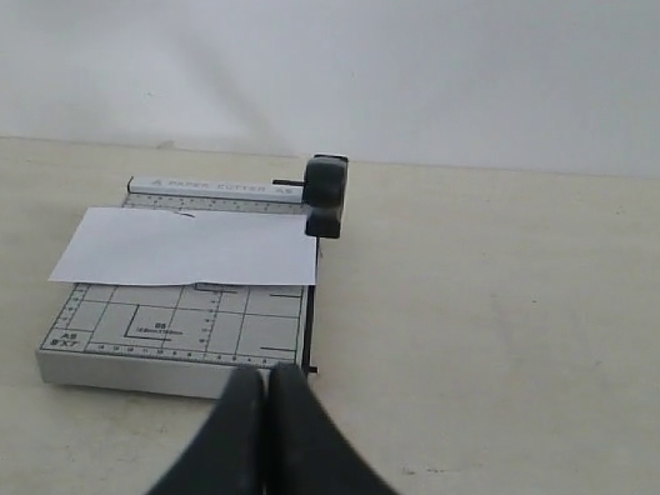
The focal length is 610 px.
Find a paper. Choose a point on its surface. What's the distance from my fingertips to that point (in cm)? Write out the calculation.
Where the fingertips would meet: at (265, 407), depth ~ 12.0 cm
Paper: at (121, 245), depth ~ 50.1 cm
Forward = object depth - fingertip depth = 50.1 - 12.0 = 38.1 cm
Right of the fingertips ~ -11.9 cm
Down from the fingertips ~ -3.0 cm
Total distance = sqrt(forward**2 + right**2 + down**2) = sqrt(38.1**2 + (-11.9)**2 + (-3.0)**2) = 40.0 cm
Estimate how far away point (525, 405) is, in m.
0.42
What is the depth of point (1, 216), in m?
0.61
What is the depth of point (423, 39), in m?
0.60
